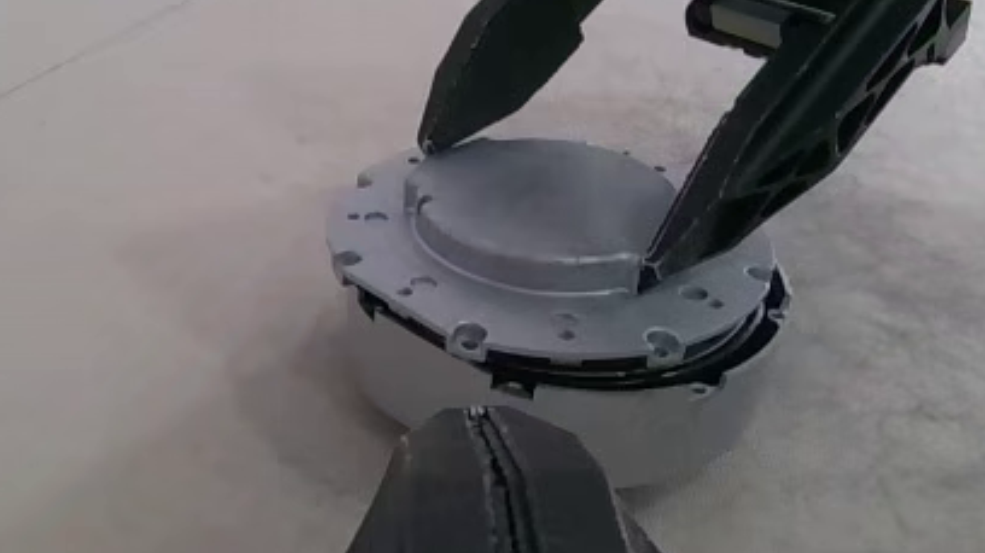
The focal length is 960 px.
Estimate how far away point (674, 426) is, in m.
0.181
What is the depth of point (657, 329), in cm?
17.6
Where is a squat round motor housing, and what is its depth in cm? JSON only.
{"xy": [486, 257], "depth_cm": 18.5}
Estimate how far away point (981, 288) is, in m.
0.255
